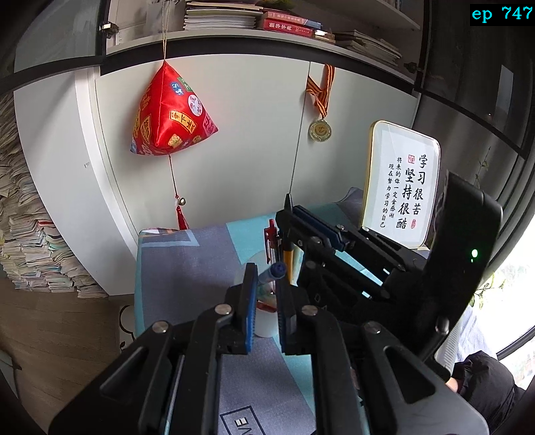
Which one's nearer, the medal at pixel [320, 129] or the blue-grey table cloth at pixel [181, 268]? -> Looks like the blue-grey table cloth.
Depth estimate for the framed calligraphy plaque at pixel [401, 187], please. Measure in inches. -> That's 12.7 inches.
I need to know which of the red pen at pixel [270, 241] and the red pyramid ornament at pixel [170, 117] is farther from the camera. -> It would be the red pyramid ornament.
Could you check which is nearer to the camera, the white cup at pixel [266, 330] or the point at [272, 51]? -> Looks like the white cup at pixel [266, 330].
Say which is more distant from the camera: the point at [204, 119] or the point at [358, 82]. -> The point at [358, 82] is more distant.
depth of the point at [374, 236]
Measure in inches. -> Somewhere near 6.4 inches.
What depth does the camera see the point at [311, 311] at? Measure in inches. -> About 3.0 inches from the camera.
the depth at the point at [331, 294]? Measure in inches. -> 4.2 inches from the camera.
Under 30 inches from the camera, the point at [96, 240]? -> yes
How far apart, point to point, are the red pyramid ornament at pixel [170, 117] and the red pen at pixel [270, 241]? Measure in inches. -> Looks like 10.3 inches.
